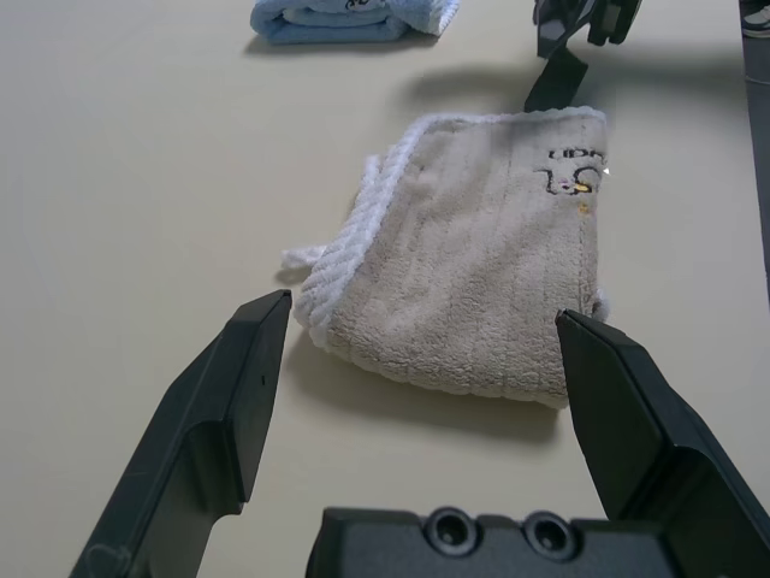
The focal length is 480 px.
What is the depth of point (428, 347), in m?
0.205
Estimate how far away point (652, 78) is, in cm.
34.0
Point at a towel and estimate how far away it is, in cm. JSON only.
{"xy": [445, 279], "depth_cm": 22.3}
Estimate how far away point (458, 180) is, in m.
0.269
